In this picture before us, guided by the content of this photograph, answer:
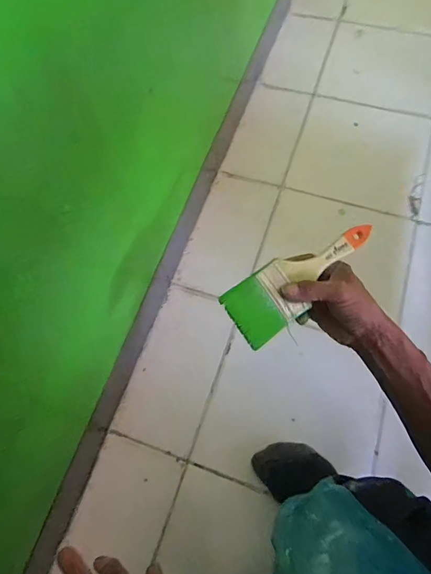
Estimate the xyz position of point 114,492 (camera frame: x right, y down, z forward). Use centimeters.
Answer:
(-17.4, 35.3, 67.3)

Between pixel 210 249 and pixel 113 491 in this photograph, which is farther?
pixel 210 249

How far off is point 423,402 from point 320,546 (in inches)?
9.89

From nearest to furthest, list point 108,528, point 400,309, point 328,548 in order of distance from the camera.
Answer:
point 328,548 < point 108,528 < point 400,309

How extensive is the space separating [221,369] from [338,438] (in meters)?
0.239

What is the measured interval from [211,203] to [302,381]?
427mm

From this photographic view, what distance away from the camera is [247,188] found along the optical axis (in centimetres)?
87.1

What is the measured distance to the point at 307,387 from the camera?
2.334 feet

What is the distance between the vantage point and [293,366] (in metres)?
0.720

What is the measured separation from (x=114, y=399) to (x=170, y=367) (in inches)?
4.72

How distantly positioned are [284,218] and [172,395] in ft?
1.421

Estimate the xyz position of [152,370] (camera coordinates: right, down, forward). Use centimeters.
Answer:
(-12.1, 16.0, 74.4)

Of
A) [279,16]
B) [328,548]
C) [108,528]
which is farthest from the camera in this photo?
[279,16]

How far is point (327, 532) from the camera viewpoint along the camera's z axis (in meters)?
0.247

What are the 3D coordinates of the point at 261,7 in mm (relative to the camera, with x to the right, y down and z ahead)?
(135, -825, 1087)

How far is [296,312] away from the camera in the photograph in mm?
455

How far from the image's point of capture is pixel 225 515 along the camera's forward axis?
88.4cm

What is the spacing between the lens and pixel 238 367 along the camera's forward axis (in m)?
0.731

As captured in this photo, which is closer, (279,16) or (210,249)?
(210,249)

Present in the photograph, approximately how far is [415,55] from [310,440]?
1.031 metres

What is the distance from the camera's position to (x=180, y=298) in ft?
2.565

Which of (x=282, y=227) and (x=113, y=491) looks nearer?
(x=113, y=491)

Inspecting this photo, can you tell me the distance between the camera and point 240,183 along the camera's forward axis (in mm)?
871
